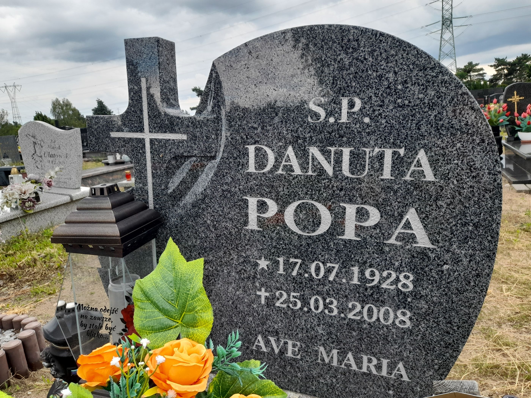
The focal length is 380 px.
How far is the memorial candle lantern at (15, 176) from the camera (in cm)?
375.0
